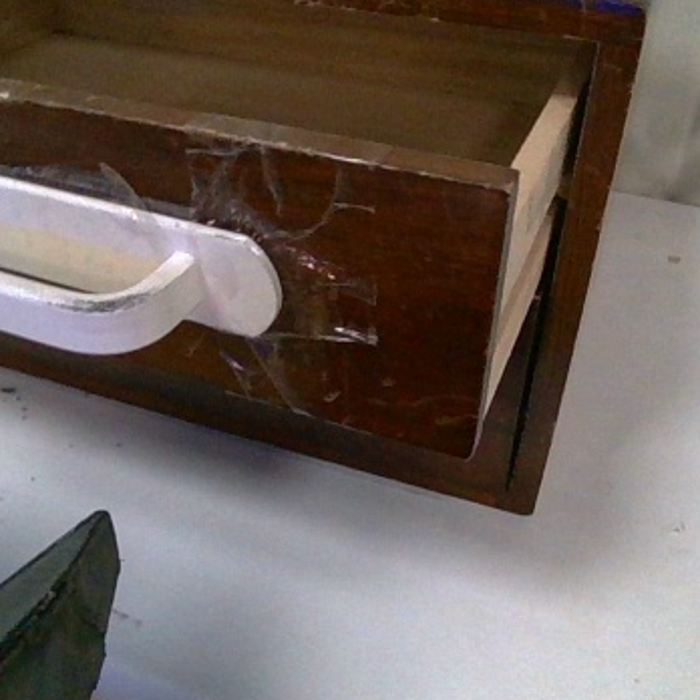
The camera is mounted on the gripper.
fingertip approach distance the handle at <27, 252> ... 13 cm
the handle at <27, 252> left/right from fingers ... left 10 cm
